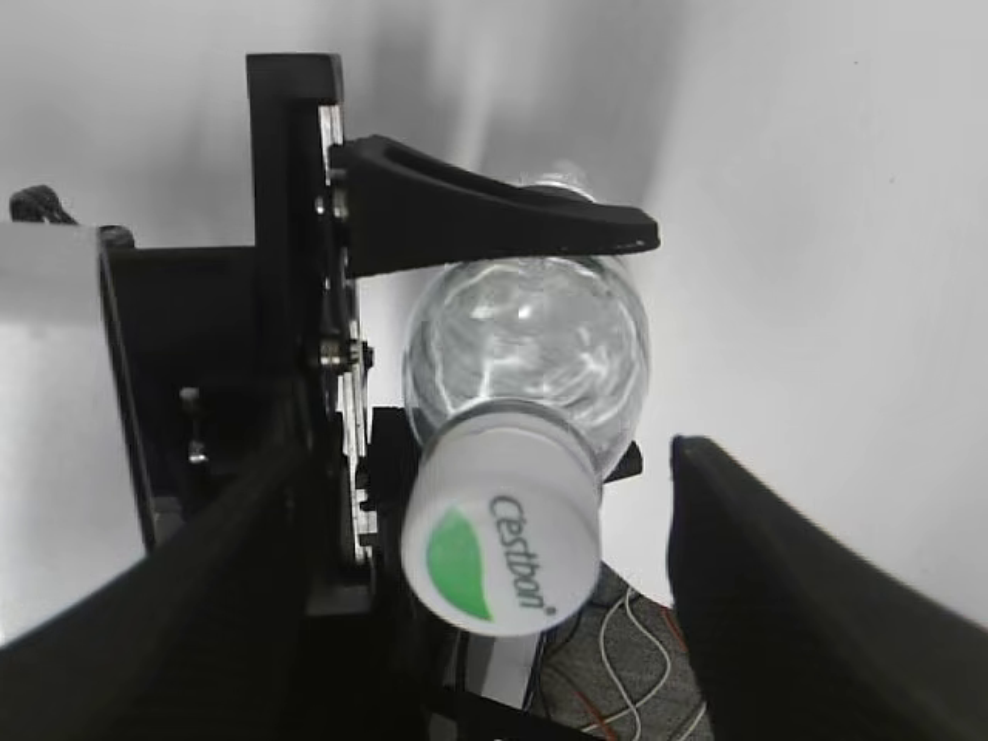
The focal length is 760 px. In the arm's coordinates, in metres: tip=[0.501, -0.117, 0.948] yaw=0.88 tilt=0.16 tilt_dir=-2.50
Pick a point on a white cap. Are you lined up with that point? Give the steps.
White cap: pixel (502, 521)
Where the gripper would land: (490, 501)
Error right in the image ≈ 0.002 m
Error up in the image ≈ 0.003 m
Image right, in the arm's axes = (cos(yaw), sin(yaw)) = (cos(0.88), sin(0.88)) = (0.637, 0.771)
Image up, in the arm's axes = (-sin(yaw), cos(yaw)) = (-0.771, 0.637)
Move = error right × image right + error up × image up = 0.002 × (0.637, 0.771) + 0.003 × (-0.771, 0.637) = (-0.001, 0.003) m
New position = tip + move = (0.501, -0.117) + (-0.001, 0.003) = (0.500, -0.114) m
Distance to move = √((-0.001)² + 0.003²) = 0.003 m
Lined up (within 0.02 m)? 0.003 < 0.02, so yes
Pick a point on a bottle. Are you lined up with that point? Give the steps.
Bottle: pixel (527, 351)
Where the gripper would land: (490, 501)
Error right in the image ≈ 0.001 m
Error up in the image ≈ 0.008 m
Image right, in the arm's axes = (cos(yaw), sin(yaw)) = (cos(0.88), sin(0.88)) = (0.637, 0.771)
Image up, in the arm's axes = (-sin(yaw), cos(yaw)) = (-0.771, 0.637)
Move = error right × image right + error up × image up = 0.001 × (0.637, 0.771) + 0.008 × (-0.771, 0.637) = (-0.006, 0.006) m
New position = tip + move = (0.501, -0.117) + (-0.006, 0.006) = (0.495, -0.111) m
Distance to move = √((-0.006)² + 0.006²) = 0.008 m
Lined up (within 0.02 m)? 0.008 < 0.02, so yes
